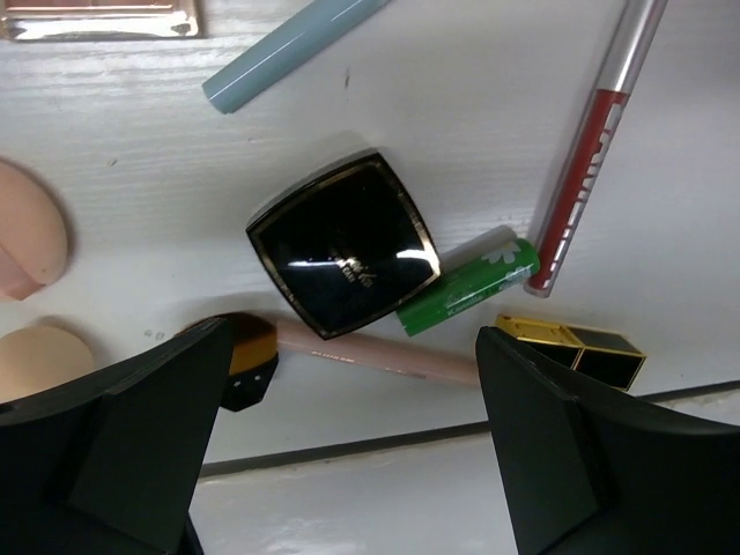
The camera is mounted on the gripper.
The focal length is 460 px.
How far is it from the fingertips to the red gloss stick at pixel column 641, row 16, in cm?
Roughly 16.9 centimeters.

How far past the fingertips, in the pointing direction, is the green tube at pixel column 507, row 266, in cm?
Close to 5.1 centimeters.

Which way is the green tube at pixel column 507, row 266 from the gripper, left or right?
Right, judging by the image.

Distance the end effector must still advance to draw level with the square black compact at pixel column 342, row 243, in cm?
About 4.6 centimeters.

